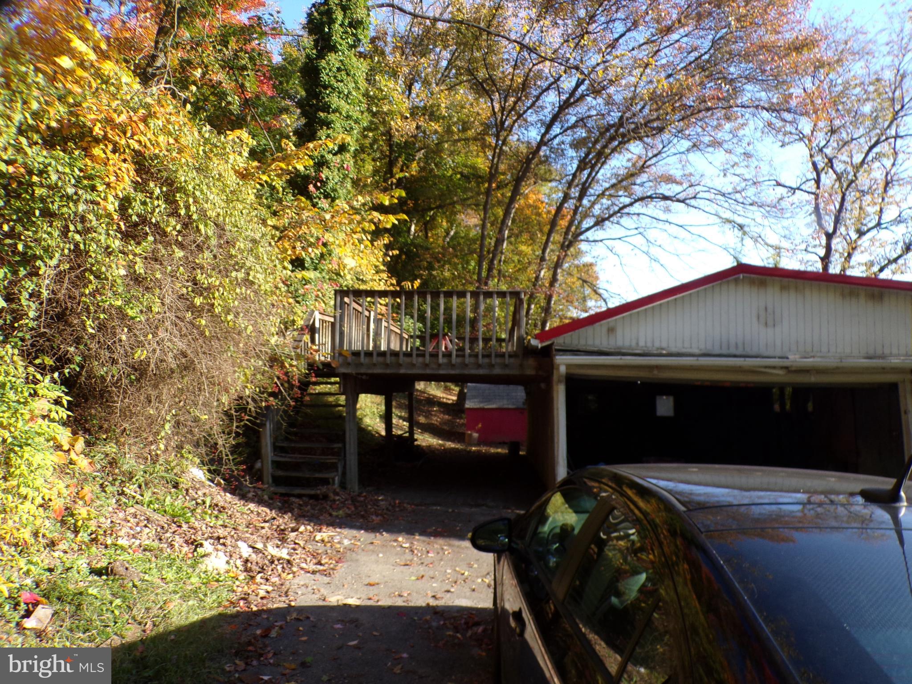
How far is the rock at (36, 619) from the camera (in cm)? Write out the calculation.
Endpoints: (48, 605), (25, 629)
Real span: about 20.9 cm
Span in the image = sqrt((48 - 25)^2 + (629 - 605)^2) = 33 px
Focal length: about 630 px
Depth = focal length * real span / span in the image = 630 * 20.9 / 33 = 399.0 cm
